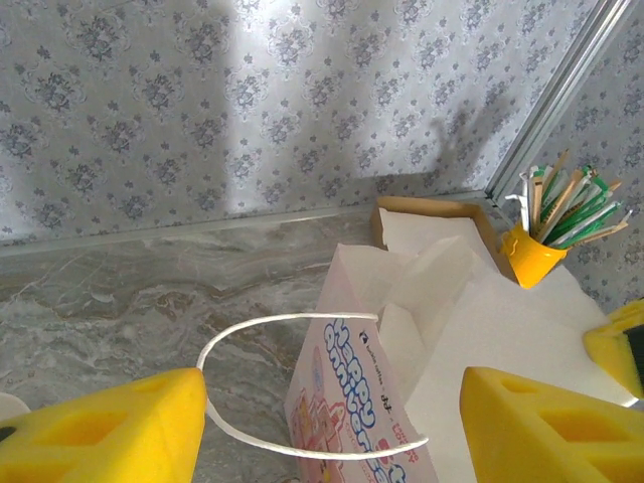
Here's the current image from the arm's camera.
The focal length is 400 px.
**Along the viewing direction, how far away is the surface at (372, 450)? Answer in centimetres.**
Around 24.1 centimetres

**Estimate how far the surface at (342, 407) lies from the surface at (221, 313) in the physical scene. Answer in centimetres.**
Around 33.1 centimetres

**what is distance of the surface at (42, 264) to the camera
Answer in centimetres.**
Around 56.8 centimetres

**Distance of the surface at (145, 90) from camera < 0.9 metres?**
Yes

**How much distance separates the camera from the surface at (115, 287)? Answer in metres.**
Around 0.564 metres

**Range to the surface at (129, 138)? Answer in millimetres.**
Around 546 millimetres

